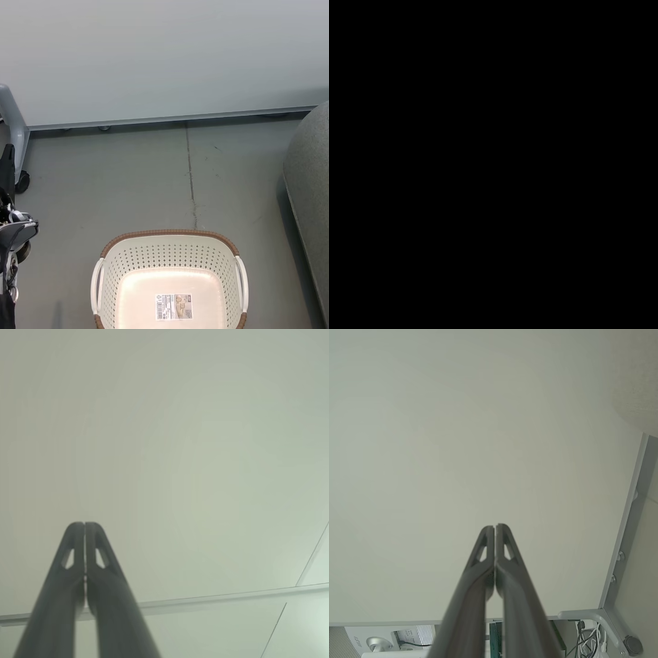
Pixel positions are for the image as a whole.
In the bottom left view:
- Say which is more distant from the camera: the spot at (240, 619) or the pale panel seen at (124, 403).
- The spot at (240, 619).
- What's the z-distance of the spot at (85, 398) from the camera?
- 55.1cm.
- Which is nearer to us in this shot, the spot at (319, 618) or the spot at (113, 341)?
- The spot at (113, 341).
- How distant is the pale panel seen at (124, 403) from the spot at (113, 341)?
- 11.3cm.
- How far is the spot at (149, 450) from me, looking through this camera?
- 65.1cm.
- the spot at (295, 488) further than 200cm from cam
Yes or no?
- No.
